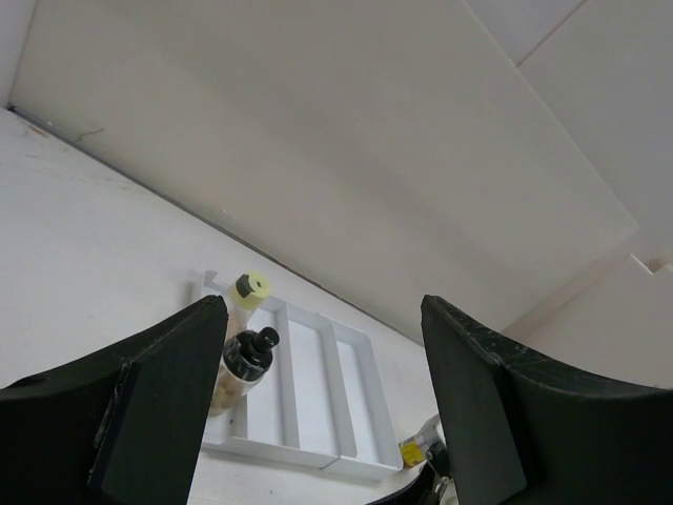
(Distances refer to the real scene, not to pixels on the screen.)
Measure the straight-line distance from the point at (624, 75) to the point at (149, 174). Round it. 34 in
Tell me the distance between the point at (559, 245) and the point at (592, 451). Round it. 39 in
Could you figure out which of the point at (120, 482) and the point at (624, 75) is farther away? the point at (624, 75)
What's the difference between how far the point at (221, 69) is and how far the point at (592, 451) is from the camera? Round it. 23 in
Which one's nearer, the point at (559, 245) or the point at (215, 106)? the point at (215, 106)
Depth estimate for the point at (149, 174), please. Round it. 29 in
